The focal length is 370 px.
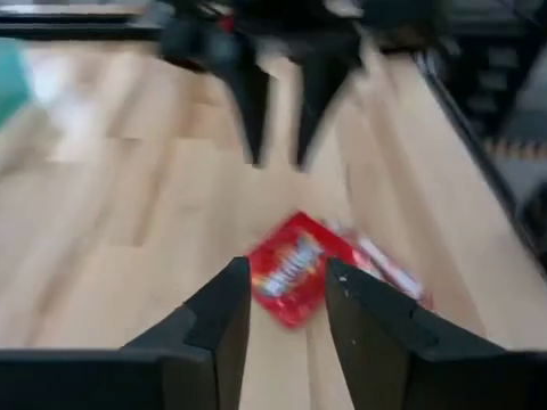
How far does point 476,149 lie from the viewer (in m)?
0.413

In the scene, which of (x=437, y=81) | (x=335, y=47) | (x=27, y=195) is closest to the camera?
(x=335, y=47)

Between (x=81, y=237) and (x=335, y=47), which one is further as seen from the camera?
(x=81, y=237)

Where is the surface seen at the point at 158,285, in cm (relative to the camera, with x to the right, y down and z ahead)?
(-8.8, 6.2, 27.8)

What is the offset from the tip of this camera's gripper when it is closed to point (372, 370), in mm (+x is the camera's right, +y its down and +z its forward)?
(15, 13, -36)

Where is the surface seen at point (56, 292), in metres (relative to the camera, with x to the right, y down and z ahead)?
(-0.165, 0.066, 0.270)

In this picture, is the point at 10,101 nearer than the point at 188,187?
No

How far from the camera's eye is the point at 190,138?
0.414 m

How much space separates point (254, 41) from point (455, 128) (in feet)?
1.003

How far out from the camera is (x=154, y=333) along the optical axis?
0.062m

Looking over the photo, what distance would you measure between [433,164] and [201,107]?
0.916 ft

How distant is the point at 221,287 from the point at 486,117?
0.752 meters

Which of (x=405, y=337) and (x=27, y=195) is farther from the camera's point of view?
(x=27, y=195)

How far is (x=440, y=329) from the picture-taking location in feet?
0.214

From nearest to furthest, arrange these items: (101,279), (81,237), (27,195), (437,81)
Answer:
1. (101,279)
2. (81,237)
3. (27,195)
4. (437,81)

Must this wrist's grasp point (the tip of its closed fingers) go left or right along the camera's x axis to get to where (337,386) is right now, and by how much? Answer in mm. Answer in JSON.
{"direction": "right", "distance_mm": 36}

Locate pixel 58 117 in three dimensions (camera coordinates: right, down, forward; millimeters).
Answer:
(-263, -107, 437)

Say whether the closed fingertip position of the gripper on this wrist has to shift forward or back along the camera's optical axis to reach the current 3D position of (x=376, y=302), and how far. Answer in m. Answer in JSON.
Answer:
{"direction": "back", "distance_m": 0.033}

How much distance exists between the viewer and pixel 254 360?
240 millimetres

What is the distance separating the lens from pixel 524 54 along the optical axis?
0.618 meters

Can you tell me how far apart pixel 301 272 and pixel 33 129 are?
363 millimetres

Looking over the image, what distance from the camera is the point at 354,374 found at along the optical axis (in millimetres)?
83

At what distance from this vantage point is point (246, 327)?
9.2cm

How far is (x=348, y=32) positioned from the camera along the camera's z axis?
0.219 metres

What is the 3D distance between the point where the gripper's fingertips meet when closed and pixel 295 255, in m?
0.184

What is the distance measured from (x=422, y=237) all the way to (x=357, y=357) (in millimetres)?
263

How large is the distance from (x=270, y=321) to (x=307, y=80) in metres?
0.164
